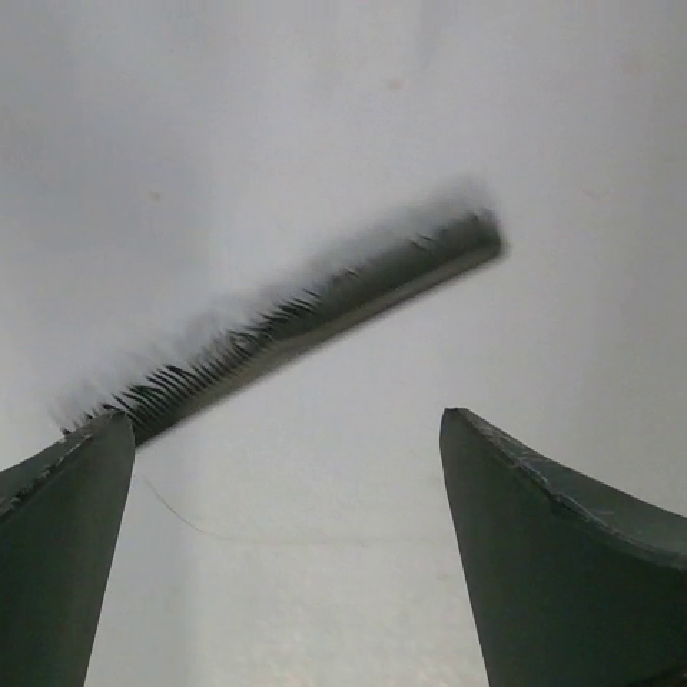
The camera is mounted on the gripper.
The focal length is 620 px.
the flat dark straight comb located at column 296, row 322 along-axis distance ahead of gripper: 2.7 in
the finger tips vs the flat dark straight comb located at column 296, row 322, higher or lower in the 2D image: lower
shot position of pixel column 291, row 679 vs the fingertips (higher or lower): lower
